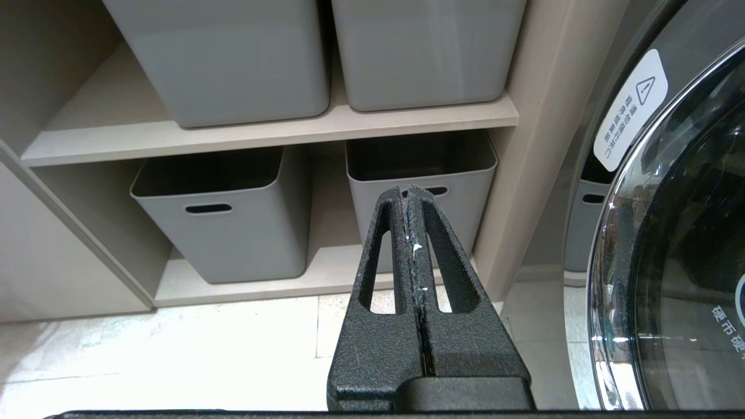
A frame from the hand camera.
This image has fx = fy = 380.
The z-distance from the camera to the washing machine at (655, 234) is 0.327 m.
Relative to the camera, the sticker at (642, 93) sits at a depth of 0.291 m.
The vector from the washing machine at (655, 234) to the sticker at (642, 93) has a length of 0.124 m.
